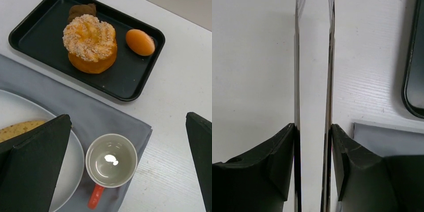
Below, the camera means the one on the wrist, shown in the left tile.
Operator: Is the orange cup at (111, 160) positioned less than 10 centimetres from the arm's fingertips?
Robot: Nope.
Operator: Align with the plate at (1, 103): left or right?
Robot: Left.
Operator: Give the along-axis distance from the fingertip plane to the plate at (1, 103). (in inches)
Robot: About 6.3 inches.
